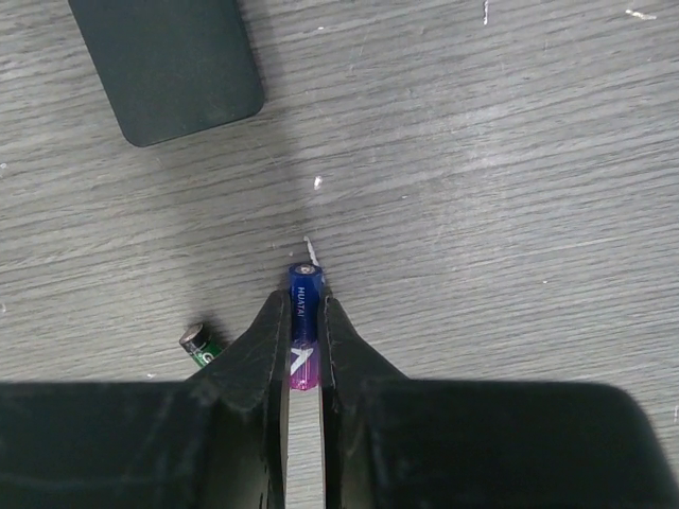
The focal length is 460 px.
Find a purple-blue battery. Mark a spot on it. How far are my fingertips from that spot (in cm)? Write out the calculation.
Where the fingertips would meet: at (306, 308), depth ≈ 14.9 cm
Purple-blue battery: at (305, 275), depth ≈ 14.1 cm
Forward = object depth - fingertip depth = 14.1 - 14.9 = -0.8 cm
Right of the fingertips ≈ 0.0 cm
Down from the fingertips ≈ -1.1 cm
Distance = √(forward² + right² + down²) = √((-0.8)² + 0.0² + (-1.1)²) = 1.4 cm
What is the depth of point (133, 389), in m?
0.034
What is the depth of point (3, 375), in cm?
16.4
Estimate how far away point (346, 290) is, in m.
0.151
